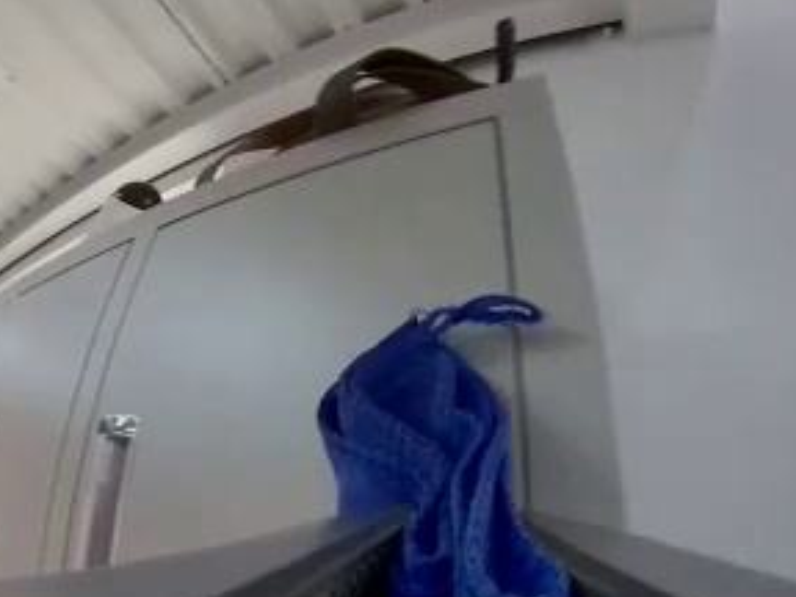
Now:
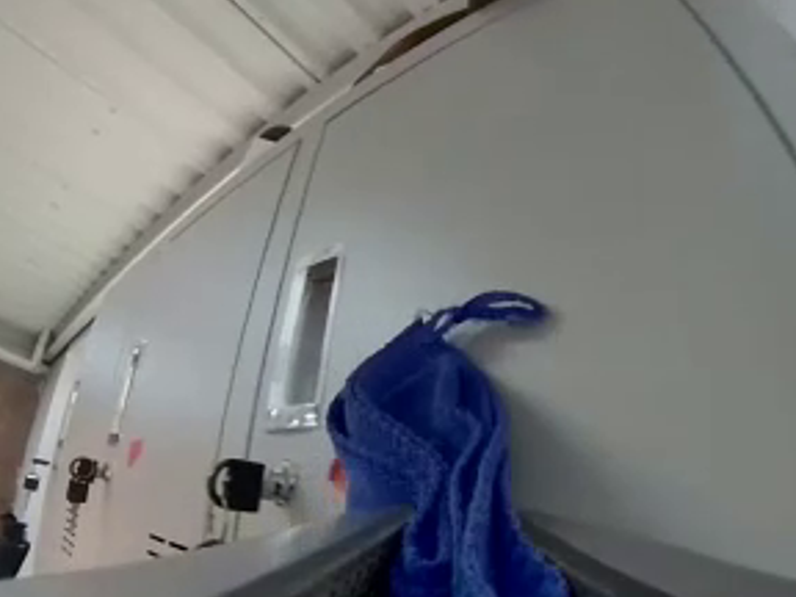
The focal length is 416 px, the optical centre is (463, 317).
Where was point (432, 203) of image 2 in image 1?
[213, 419]
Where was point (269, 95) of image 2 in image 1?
[173, 87]
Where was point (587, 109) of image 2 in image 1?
hidden
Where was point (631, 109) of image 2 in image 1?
hidden
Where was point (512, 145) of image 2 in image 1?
[290, 381]
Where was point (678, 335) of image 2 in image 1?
out of view
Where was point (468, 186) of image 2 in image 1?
[244, 417]
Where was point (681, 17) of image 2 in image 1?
[500, 251]
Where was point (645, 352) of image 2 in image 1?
out of view
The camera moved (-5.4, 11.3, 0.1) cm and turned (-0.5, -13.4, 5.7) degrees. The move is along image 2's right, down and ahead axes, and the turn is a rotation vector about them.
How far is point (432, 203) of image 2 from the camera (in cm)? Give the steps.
Same point in image 1: (213, 419)
Lens distortion: too large to triangulate
Depth by eye ≈ 20.1 cm
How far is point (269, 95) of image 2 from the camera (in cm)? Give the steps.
Same point in image 1: (173, 87)
Lens distortion: too large to triangulate
Depth by eye ≈ 140.2 cm
